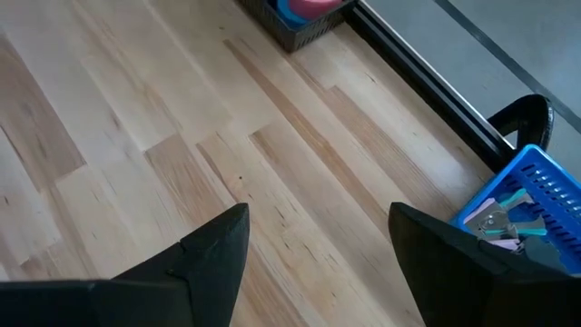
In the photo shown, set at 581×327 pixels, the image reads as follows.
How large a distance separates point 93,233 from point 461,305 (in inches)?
10.98

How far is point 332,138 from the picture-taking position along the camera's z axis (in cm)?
30.2

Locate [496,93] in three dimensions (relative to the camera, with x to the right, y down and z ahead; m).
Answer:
(0.993, -0.348, 1.440)

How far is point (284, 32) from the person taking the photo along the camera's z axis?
304 mm

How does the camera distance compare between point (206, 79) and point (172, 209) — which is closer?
point (172, 209)

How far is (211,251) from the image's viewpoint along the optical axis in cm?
7.0

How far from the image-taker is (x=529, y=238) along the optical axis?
0.793ft

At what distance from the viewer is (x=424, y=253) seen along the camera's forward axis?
0.083 m

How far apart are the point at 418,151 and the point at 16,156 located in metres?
0.384

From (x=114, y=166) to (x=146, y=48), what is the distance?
0.444 ft

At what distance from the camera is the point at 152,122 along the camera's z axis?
28.8 cm

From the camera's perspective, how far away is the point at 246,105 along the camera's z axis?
30.5 cm

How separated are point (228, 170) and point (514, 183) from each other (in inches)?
10.85

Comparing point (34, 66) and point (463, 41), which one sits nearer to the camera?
point (34, 66)

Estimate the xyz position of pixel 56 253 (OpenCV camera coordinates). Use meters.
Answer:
(-0.198, 0.075, 0.240)

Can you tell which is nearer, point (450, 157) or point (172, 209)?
point (172, 209)

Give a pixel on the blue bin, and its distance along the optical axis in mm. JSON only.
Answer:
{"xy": [536, 194], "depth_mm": 275}

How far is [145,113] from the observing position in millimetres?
290
